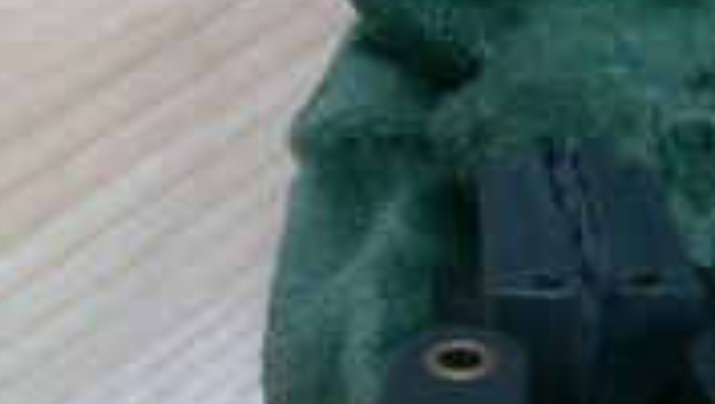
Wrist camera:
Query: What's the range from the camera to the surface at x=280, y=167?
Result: 7.5 inches.
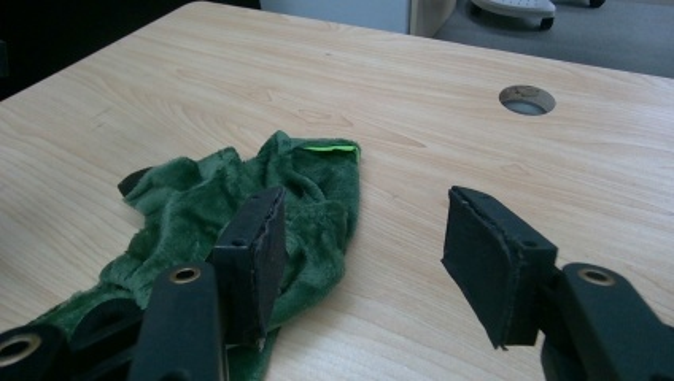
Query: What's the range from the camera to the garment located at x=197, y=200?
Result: 9.5 inches.
